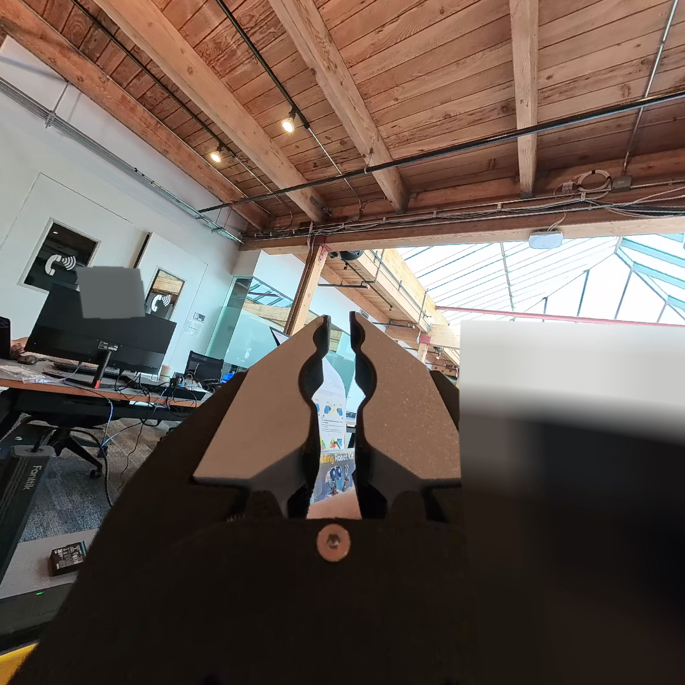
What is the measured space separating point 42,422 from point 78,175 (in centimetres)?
312.3

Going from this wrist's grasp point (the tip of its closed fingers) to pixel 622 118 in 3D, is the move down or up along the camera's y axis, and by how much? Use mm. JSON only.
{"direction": "up", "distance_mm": 1574}

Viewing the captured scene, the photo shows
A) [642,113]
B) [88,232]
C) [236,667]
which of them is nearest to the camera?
[236,667]

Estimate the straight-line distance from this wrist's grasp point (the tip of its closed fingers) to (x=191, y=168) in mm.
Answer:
4678

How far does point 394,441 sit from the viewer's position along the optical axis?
0.237ft

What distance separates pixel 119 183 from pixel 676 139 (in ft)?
18.21

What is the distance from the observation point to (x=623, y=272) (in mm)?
4925

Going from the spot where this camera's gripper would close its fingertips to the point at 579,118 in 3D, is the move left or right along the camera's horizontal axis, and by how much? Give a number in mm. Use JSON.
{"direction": "right", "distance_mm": 1394}

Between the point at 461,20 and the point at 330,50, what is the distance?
34.81 inches

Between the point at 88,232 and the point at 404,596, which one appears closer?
the point at 404,596

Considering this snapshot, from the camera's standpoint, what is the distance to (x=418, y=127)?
253.8 centimetres

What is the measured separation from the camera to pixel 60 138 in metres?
3.24

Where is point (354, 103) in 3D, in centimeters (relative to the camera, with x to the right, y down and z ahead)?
(9.6, -196.7, 237.0)

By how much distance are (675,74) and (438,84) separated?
140.1 cm

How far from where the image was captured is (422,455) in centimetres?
6.9

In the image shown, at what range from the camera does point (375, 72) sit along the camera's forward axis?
2.21 metres

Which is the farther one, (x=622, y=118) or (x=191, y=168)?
(x=191, y=168)

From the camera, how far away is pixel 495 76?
2013 mm

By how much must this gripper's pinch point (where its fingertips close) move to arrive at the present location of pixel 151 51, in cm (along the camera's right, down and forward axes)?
(-151.3, -229.5, 212.8)

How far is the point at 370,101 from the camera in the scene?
2.45m

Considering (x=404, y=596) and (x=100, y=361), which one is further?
(x=100, y=361)

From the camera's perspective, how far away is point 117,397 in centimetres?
141.0

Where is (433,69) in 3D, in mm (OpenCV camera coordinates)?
(656, -1974, 2078)

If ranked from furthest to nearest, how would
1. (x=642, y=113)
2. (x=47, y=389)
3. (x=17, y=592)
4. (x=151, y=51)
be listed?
(x=151, y=51)
(x=642, y=113)
(x=47, y=389)
(x=17, y=592)

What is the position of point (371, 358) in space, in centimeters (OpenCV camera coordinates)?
(1.0, 0.5, 10.1)

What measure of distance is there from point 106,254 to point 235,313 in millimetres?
1807

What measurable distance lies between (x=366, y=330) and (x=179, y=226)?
5.18 metres
